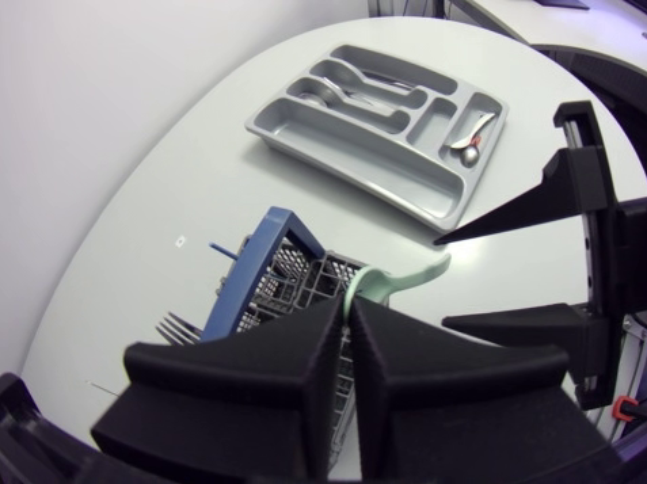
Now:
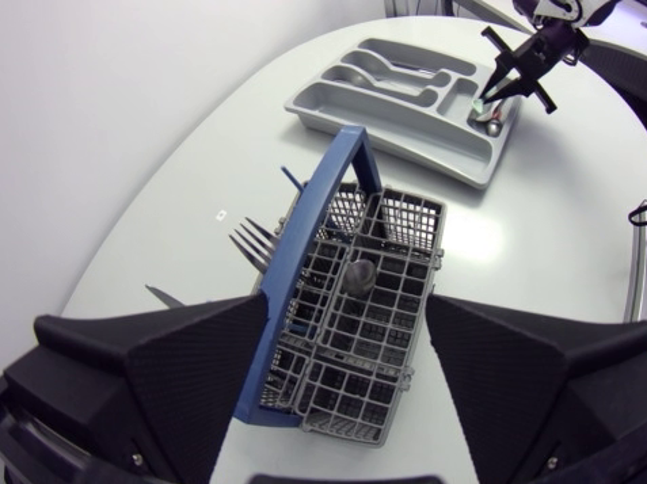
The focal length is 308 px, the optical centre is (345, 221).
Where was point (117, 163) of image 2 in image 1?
[84, 178]
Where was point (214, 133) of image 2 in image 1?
[180, 146]
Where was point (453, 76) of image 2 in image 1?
[430, 95]
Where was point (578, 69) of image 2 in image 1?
[572, 86]
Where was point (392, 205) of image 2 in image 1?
[337, 267]
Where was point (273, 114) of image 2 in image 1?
[238, 127]
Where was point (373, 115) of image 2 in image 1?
[338, 137]
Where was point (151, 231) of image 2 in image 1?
[117, 250]
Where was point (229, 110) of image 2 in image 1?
[196, 120]
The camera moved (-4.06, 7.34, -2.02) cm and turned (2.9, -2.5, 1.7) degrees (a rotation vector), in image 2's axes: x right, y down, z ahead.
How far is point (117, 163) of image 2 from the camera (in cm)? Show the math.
Same point in image 1: (84, 178)
Lens distortion: too large to triangulate
Depth ~ 51.0 cm
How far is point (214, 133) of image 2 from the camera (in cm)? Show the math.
Same point in image 1: (180, 146)
Lens distortion: too large to triangulate
Depth ~ 60.4 cm
